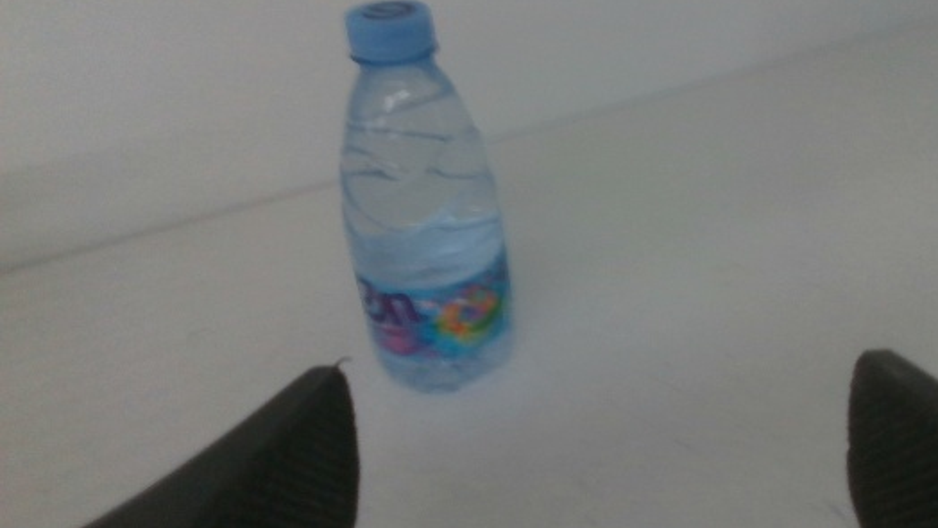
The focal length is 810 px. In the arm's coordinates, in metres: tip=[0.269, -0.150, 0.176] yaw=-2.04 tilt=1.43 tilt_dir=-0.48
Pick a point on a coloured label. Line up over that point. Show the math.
Coloured label: at (441, 315)
Spot straight below the gripper: below the picture
Error right in the picture ≈ -0.059 m
Error up in the picture ≈ 0.179 m
Picture right, in the arm's axes = (cos(yaw), sin(yaw)) = (cos(-2.04), sin(-2.04)) = (-0.452, -0.892)
Picture up, in the arm's axes = (-sin(yaw), cos(yaw)) = (0.892, -0.452)
Move = error right * picture right + error up * picture up = -0.059 * (-0.452, -0.892) + 0.179 * (0.892, -0.452) = (0.186, -0.028) m
New position = tip + move = (0.269, -0.150) + (0.186, -0.028) = (0.455, -0.178) m
Length of the move = sqrt(0.186^2 + (-0.028)^2) = 0.188 m
Lined up before moving (within 0.02 m)? 0.188 >= 0.02, so no
